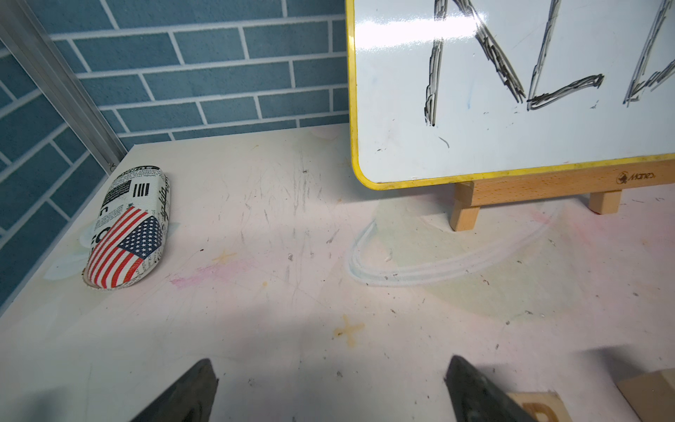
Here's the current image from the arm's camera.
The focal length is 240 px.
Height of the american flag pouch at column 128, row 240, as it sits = 3.4 centimetres
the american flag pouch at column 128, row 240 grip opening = 6.5 centimetres
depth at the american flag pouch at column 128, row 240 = 20.3 centimetres
